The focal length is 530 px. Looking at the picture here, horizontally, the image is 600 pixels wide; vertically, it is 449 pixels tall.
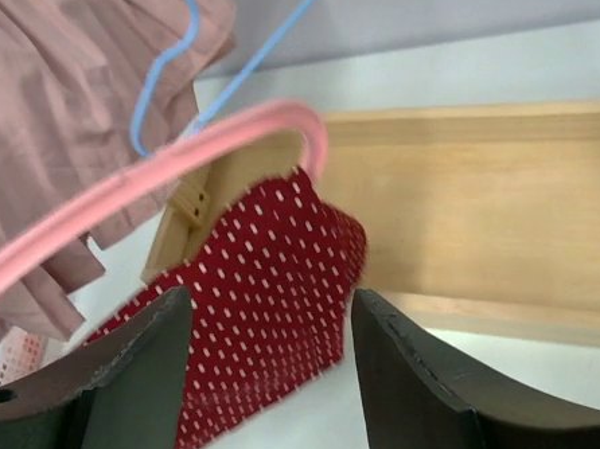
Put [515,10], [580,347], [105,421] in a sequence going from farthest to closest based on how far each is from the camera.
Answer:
1. [515,10]
2. [580,347]
3. [105,421]

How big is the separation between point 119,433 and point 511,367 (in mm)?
456

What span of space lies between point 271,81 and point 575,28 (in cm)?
38.5

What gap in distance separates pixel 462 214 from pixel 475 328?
14.3cm

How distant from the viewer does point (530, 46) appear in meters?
0.66

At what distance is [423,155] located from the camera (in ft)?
2.06

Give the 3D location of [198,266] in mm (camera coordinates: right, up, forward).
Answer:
(-62, -26, 317)

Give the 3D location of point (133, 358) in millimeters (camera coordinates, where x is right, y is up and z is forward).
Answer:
(-30, -24, 92)

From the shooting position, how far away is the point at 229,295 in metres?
0.34

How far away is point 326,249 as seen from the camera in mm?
366

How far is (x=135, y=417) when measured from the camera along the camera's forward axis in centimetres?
9.2

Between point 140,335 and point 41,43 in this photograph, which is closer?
point 140,335

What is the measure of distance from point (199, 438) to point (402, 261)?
11.58 inches

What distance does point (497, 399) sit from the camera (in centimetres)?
7.1

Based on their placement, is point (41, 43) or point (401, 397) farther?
point (41, 43)

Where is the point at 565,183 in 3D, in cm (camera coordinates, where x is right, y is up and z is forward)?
(27.0, 4.1, 55.6)

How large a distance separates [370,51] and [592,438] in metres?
0.73

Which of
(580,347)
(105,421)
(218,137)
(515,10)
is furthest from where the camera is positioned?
(515,10)

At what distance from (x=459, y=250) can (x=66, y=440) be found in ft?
1.73

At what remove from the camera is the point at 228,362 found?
35.5 cm

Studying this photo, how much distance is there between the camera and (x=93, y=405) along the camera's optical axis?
0.238ft

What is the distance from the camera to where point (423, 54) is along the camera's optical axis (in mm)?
708

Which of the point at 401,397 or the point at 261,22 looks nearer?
the point at 401,397
